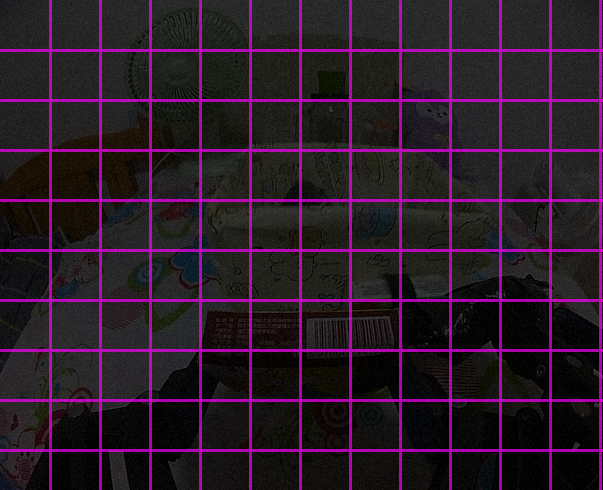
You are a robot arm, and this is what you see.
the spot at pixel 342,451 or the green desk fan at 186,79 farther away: The green desk fan at 186,79.
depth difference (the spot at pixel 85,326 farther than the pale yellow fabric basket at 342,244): 3.2 cm.
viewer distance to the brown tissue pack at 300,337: 8.9 cm.
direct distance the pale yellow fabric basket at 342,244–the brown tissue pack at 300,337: 8.7 cm.
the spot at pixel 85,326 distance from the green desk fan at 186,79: 36.8 cm.
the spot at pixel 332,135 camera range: 48.3 cm.
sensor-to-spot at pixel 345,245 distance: 16.7 cm.
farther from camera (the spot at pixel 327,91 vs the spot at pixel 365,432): The spot at pixel 327,91.
